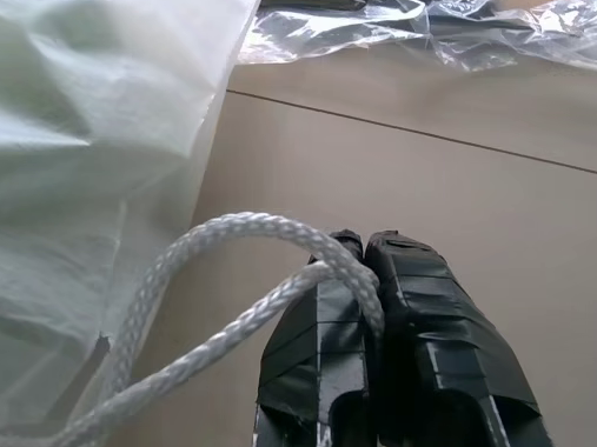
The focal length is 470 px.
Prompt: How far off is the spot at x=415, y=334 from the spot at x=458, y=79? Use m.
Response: 0.212 m.

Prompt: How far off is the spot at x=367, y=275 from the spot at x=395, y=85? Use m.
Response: 0.191 m.

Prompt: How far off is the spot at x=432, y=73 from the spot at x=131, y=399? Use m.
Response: 0.224 m.

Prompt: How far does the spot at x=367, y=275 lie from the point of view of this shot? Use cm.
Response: 7.1 cm.

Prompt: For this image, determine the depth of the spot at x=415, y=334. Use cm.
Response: 6.1 cm.

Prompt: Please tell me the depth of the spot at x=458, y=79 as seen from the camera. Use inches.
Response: 9.4 in.

